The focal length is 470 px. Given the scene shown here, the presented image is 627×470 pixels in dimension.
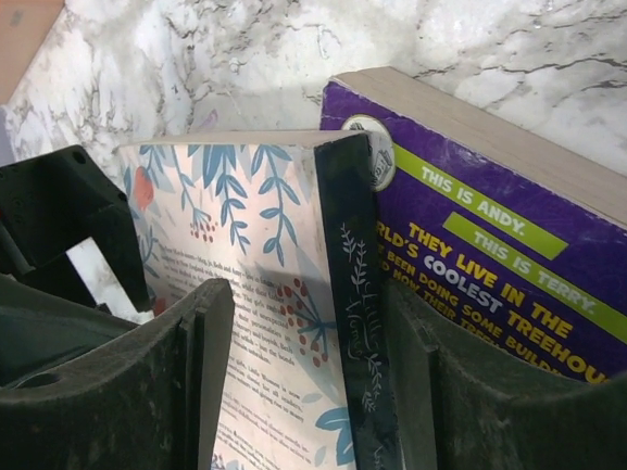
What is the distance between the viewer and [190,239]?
0.177m

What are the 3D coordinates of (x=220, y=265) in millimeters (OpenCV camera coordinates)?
(-33, 11, 167)

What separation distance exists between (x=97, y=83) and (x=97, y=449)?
342 millimetres

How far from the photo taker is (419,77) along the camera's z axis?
0.145 meters

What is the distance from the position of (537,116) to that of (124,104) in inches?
10.98

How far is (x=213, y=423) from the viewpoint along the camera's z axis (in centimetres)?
12.3

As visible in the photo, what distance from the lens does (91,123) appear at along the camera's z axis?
0.377m

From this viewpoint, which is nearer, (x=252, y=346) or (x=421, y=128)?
(x=421, y=128)

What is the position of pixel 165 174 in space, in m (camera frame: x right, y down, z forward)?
(-0.055, -0.023, 0.176)

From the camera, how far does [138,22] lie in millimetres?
272

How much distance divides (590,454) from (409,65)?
0.130m

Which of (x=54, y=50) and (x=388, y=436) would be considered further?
(x=54, y=50)

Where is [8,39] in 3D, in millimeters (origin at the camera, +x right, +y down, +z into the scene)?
(-252, -162, 388)

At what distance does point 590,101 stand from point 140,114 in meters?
0.268

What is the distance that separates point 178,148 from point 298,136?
4.8 cm

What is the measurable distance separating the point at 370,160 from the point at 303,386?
3.01 inches

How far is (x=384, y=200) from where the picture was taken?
0.448 ft

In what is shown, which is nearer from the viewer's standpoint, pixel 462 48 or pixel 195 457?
pixel 195 457

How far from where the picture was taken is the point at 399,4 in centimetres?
14.3

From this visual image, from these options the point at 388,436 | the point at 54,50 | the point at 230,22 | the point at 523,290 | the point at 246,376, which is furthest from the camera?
the point at 54,50

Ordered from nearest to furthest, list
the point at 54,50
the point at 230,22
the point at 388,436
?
the point at 388,436 → the point at 230,22 → the point at 54,50

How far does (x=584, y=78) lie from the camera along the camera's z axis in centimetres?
11.1

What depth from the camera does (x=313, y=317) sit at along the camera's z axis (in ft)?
0.462
